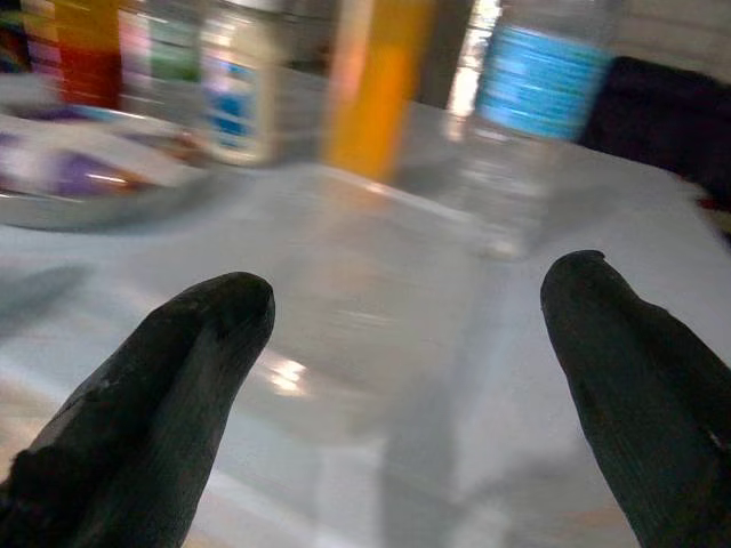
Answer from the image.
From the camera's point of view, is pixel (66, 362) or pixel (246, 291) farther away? Pixel (66, 362)
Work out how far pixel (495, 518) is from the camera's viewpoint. 0.154 meters
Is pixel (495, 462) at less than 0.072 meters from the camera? No
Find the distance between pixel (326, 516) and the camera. 0.148 meters
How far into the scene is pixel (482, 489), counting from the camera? 0.163 meters
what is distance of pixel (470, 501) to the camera 0.158 meters
